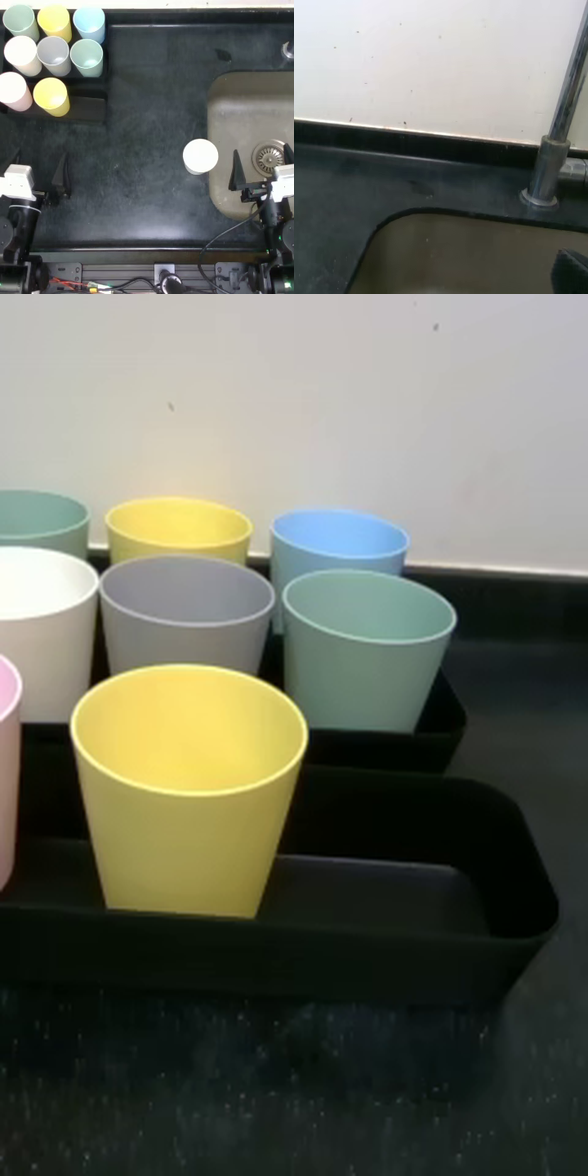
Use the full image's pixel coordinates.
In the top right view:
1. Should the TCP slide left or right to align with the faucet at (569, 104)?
Right, judging by the image.
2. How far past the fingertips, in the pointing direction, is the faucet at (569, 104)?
27.0 centimeters more.
